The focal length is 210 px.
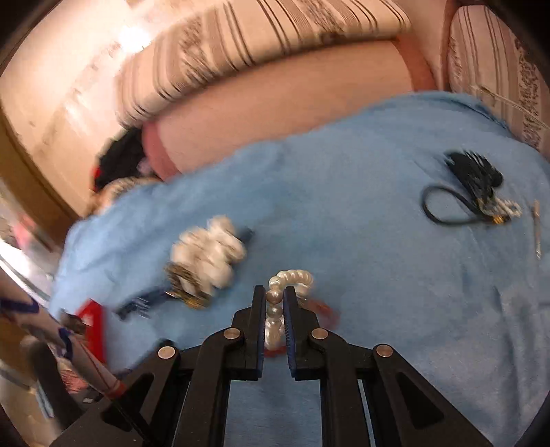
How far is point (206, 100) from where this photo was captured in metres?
0.385

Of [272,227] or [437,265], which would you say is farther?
[272,227]

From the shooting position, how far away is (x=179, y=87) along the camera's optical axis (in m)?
0.331

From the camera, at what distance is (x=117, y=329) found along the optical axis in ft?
0.750

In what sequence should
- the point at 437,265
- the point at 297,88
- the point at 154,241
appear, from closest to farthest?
1. the point at 437,265
2. the point at 154,241
3. the point at 297,88

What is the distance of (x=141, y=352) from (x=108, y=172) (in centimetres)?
68.8

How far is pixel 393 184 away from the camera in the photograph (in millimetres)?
214

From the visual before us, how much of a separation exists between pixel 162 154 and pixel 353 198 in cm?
48.0

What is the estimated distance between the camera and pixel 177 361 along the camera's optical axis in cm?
6.0

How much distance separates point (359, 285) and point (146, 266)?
298mm

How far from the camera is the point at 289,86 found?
0.359 meters

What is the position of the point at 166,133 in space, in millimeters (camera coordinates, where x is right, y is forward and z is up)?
(-262, 433, 260)

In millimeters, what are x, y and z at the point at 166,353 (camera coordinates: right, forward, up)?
(-37, 60, -41)

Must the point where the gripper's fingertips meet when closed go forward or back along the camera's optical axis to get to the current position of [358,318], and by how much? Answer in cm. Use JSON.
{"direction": "forward", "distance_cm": 2.2}

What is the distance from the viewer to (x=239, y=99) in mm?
382

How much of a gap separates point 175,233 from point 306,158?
0.237 m

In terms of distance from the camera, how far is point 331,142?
31.7cm

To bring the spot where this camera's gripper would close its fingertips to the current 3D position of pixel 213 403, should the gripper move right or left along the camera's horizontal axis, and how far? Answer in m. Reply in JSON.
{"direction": "left", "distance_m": 0.017}

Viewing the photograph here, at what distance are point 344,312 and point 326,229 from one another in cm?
9.0

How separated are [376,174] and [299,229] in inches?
4.87

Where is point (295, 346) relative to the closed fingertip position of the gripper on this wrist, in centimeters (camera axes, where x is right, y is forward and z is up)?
(0.8, -5.8, -0.4)

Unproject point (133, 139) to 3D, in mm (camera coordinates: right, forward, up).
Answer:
(-455, 535, 324)

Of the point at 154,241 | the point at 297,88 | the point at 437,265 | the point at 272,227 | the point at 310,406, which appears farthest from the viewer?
the point at 297,88

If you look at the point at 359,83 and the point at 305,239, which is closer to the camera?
the point at 305,239

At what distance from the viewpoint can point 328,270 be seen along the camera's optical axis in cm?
18.8

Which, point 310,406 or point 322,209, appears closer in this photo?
point 310,406

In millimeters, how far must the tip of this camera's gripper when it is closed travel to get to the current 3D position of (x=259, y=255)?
95
